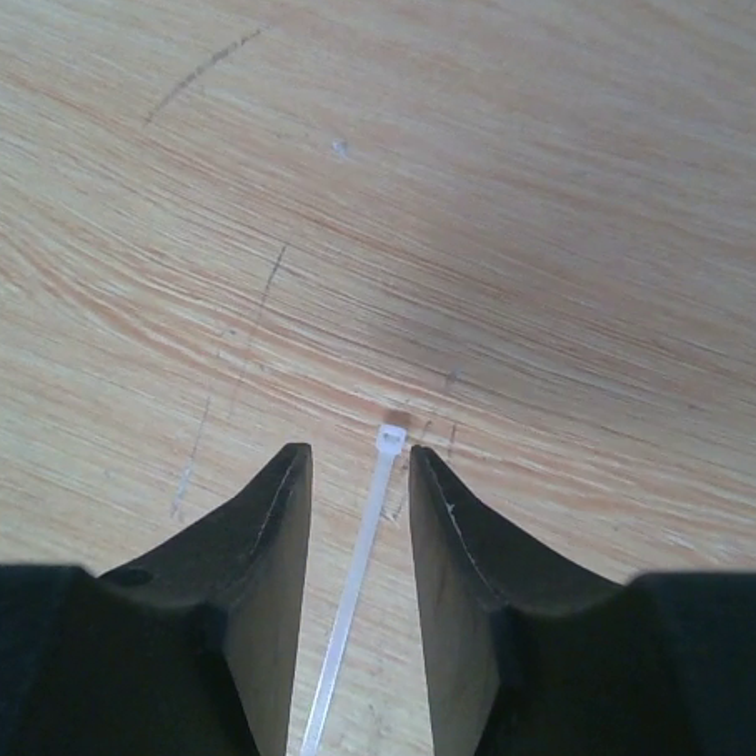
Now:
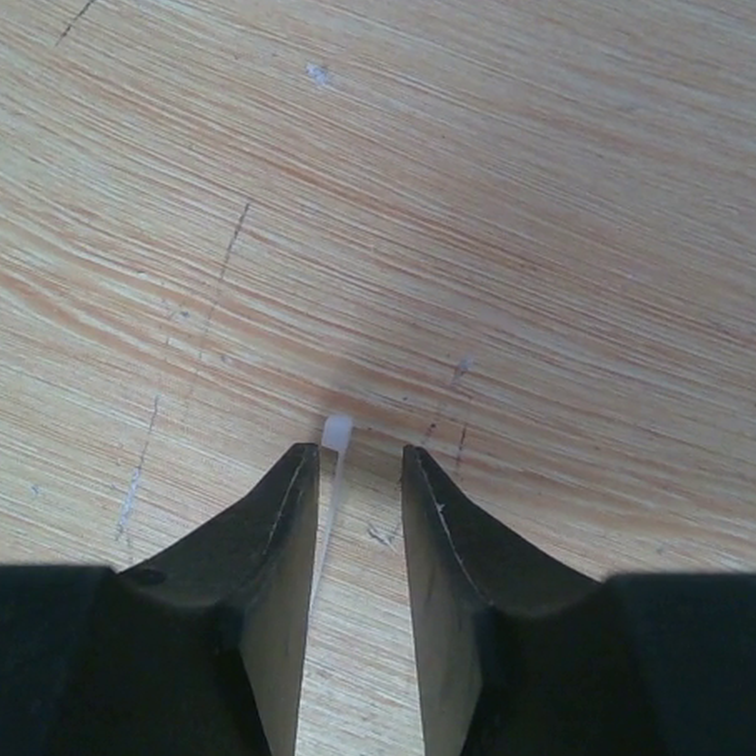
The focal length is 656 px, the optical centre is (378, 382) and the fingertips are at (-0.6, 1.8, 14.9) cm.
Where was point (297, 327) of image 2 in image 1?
[321, 343]
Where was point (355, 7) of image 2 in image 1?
[369, 100]
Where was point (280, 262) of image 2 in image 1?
[308, 291]
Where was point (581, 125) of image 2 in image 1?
[542, 187]
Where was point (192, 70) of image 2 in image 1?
[244, 146]
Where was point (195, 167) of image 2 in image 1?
[244, 218]
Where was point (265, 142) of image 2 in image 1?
[299, 200]
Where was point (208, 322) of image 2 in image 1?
[251, 338]
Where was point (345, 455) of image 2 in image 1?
[358, 446]
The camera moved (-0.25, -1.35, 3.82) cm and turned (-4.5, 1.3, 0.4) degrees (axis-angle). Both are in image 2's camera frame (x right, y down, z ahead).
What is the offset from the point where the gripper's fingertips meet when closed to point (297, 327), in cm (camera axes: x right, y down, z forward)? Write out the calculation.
Same point in image 1: (321, 343)
Lens distortion: small
With the camera's turn undone = (321, 343) rotated by (4.5, -1.3, -0.4) degrees = (305, 291)
Parallax in y = 291 - 327 = -36 px
Pixels from centre = 291 - 382 = -91 px
Depth = (focal length × move down - pixels from centre × move ahead) / parallax = (656 × (-1.35) - (-91) × 3.82) / (-36) = (-885.6 - (-347.62)) / (-36) = -537.98 / (-36) = 14.9 cm
Right of the camera = (x - centre x) × depth / focal length = (297 - 378) × 14.9 / 656 = -1.8 cm
Down from the camera = (y - centre y) × depth / focal length = (327 - 382) × 14.9 / 656 = -1.2 cm
Offset = (right, down, depth) - fingertips = (-1.8, -1.2, 14.9) - (-0.6, 1.8, 14.9) = (-1.2, -3.0, 0.0) cm
Between the fingers? no
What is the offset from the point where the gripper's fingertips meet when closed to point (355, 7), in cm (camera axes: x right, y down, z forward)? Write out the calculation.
Same point in image 1: (369, 100)
Lens distortion: small
With the camera's turn undone = (369, 100) rotated by (4.5, -1.3, -0.4) degrees = (351, 37)
Parallax in y = 37 - 7 = 30 px
Pixels from centre = 37 - 382 = -345 px
Depth = (focal length × move down - pixels from centre × move ahead) / parallax = (656 × (-1.35) - (-345) × 3.82) / 30 = (-885.6 - (-1317.9)) / 30 = 432.3 / 30 = 14.4 cm
Right of the camera = (x - centre x) × depth / focal length = (355 - 378) × 14.4 / 656 = -0.5 cm
Down from the camera = (y - centre y) × depth / focal length = (7 - 382) × 14.4 / 656 = -8.2 cm
Offset = (right, down, depth) - fingertips = (-0.5, -8.2, 14.4) - (-0.6, 1.8, 14.9) = (0.1, -10.0, -0.5) cm
Between the fingers? no
